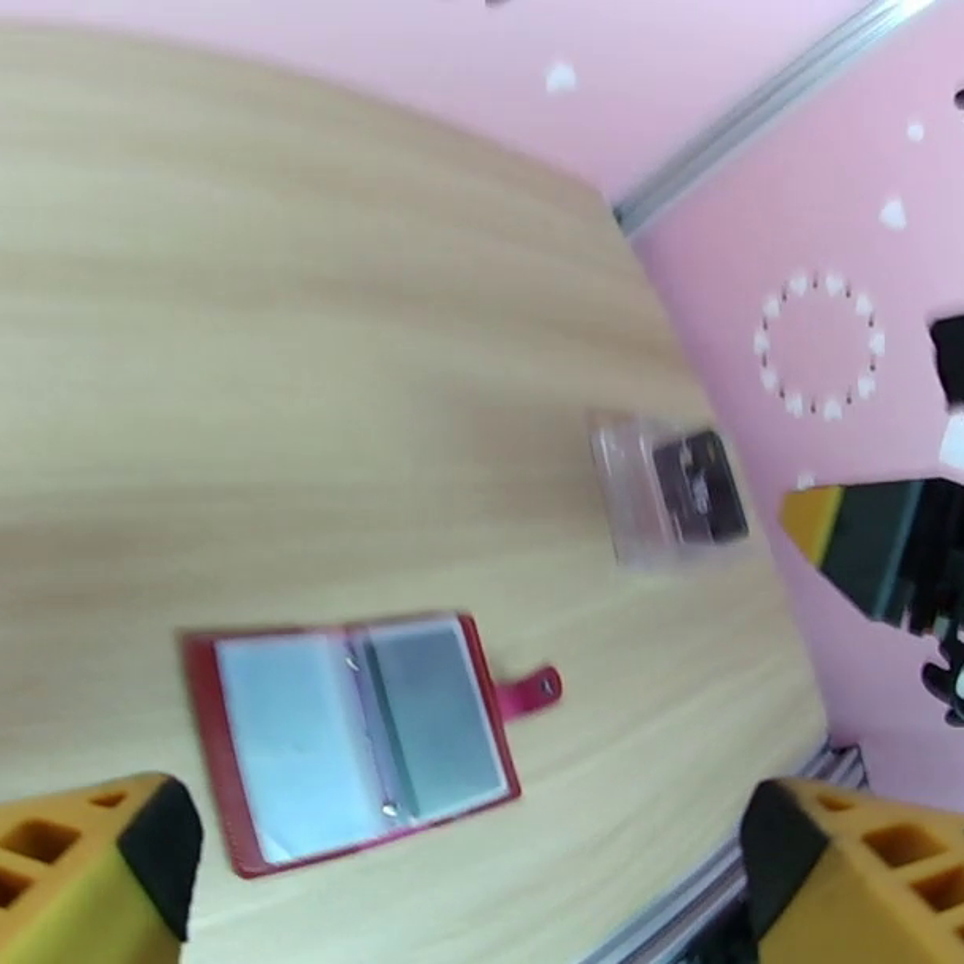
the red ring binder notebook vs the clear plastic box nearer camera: The red ring binder notebook.
